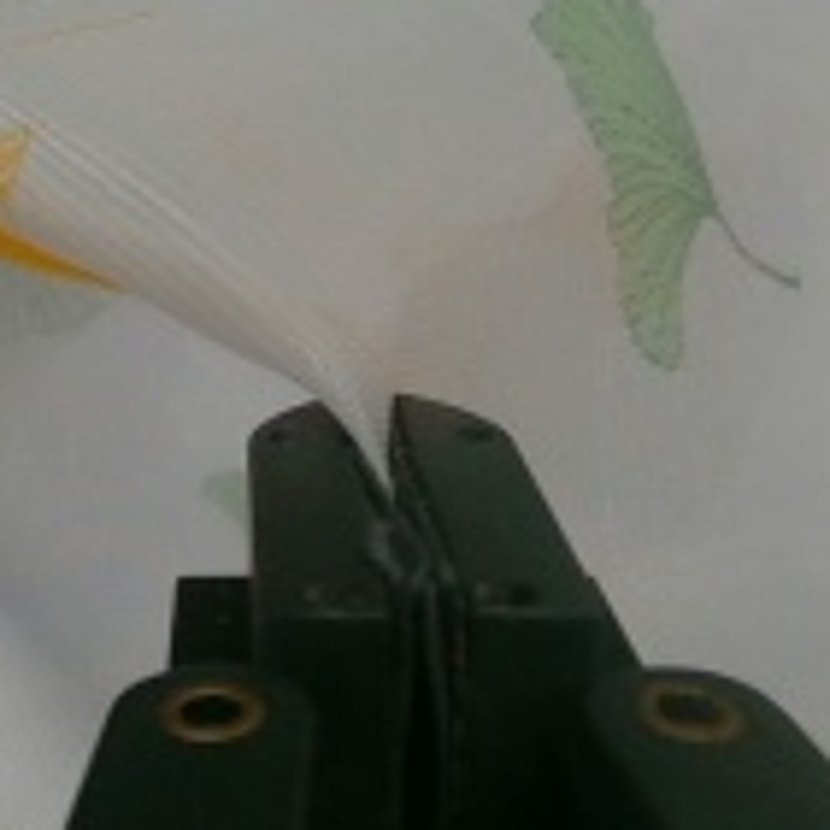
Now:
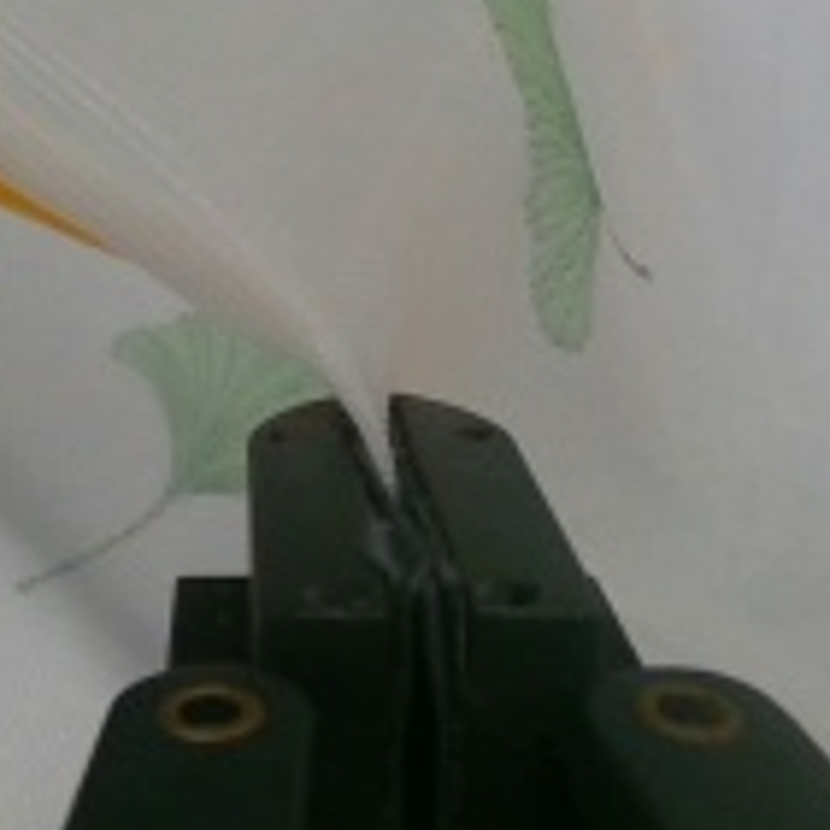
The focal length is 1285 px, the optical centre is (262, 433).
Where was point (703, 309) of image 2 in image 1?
[744, 468]
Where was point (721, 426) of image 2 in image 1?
[760, 579]
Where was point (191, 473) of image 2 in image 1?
hidden
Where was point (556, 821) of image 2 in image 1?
on the gripper
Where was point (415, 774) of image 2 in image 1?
on the gripper
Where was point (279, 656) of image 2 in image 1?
on the gripper
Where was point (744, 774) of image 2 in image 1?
on the gripper
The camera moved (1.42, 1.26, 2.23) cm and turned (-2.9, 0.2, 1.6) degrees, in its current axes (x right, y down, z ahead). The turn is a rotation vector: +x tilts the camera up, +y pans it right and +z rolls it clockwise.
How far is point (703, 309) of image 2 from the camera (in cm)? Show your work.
Same point in image 1: (744, 468)
Lens distortion: small
Corrected for the turn = (744, 468) rotated by (2.9, -0.2, -1.6) degrees = (739, 390)
Disparity in y = 390 - 309 = 81 px
Pixels from centre = 390 - 433 = -43 px
Depth = (focal length * move down - pixels from centre * move ahead) / disparity = (1285 * 1.26 - (-43) * 2.23) / 81 = (1619.1 - (-95.89)) / 81 = 1714.99 / 81 = 21.2 cm
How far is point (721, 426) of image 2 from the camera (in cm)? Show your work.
Same point in image 1: (760, 579)
Lens distortion: small
Corrected for the turn = (760, 579) rotated by (2.9, -0.2, -1.6) degrees = (756, 500)
Disparity in y = 500 - 426 = 74 px
Pixels from centre = 500 - 433 = 67 px
Depth = (focal length * move down - pixels from centre * move ahead) / disparity = (1285 * 1.26 - 67 * 2.23) / 74 = (1619.1 - 149.41) / 74 = 1469.69 / 74 = 19.9 cm
